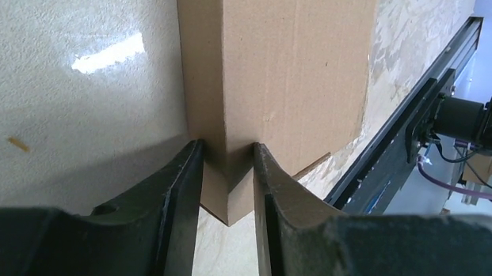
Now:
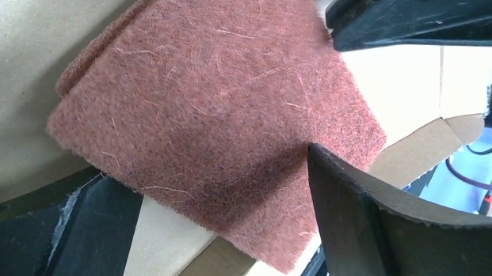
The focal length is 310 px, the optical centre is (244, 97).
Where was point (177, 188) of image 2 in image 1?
moved
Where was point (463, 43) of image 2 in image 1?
moved
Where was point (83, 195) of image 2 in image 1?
on the gripper
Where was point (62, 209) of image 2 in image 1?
on the gripper
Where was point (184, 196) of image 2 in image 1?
moved
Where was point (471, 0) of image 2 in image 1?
out of view
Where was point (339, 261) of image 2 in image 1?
on the gripper
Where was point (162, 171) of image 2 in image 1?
moved
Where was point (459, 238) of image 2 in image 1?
on the gripper
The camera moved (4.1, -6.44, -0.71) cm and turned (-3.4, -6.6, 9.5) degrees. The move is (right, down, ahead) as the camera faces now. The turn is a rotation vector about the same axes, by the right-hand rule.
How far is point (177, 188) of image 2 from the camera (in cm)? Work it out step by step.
In image 1: it moved, so can't triangulate
Estimated depth ≈ 11.6 cm
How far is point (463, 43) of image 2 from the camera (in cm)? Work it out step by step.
In image 1: it moved, so can't triangulate
Estimated depth ≈ 12.1 cm
